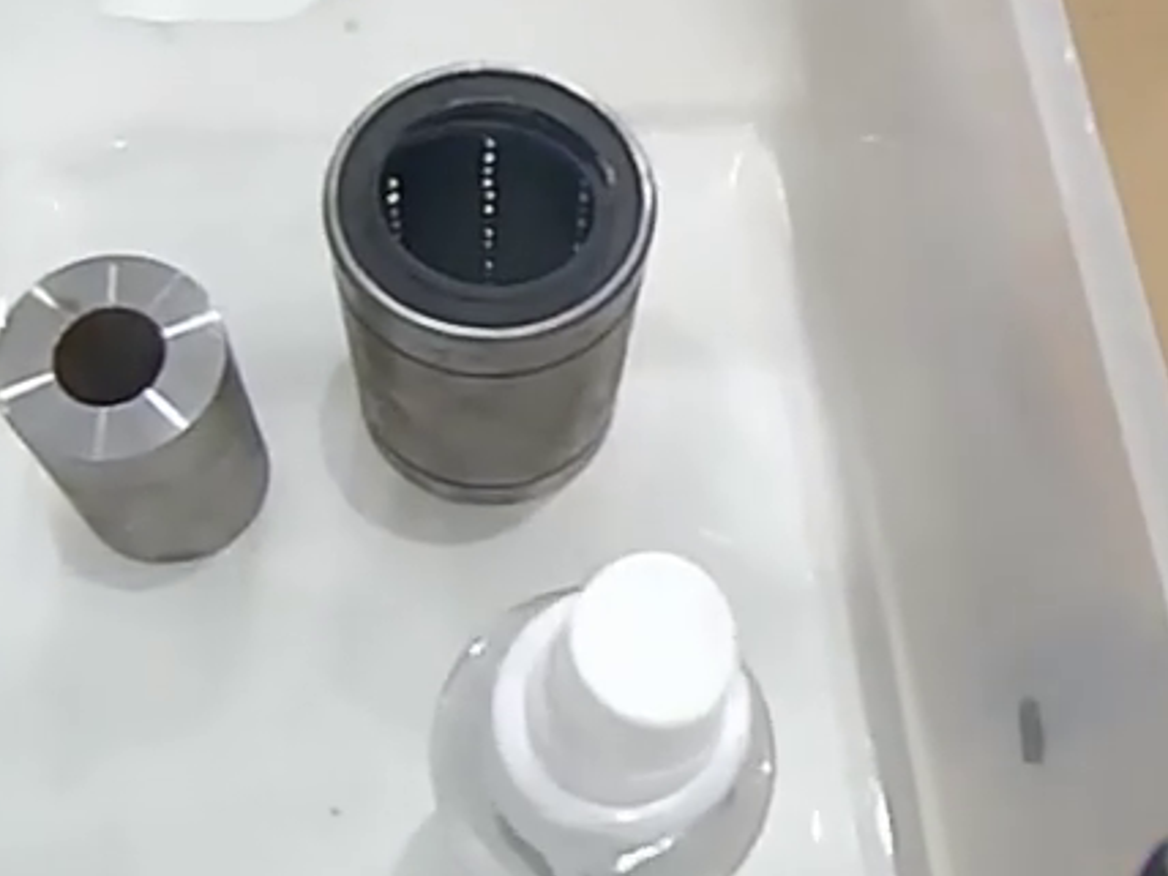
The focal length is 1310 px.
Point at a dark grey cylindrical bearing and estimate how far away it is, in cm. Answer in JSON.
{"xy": [495, 214], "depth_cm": 22.3}
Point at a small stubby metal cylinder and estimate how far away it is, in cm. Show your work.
Location: (118, 383)
Endpoints: (75, 262), (178, 561)
Apparent size = √((178 − 75)² + (561 − 262)²) = 316 px
Actual size ≈ 5.7 cm
Distance = focal length × actual size / apparent size = 1310 × 5.7 / 316 = 23.6 cm
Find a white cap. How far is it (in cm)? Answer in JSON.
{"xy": [639, 683], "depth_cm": 10.7}
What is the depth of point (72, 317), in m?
0.212
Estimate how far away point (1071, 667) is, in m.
0.181
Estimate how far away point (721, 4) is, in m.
0.262
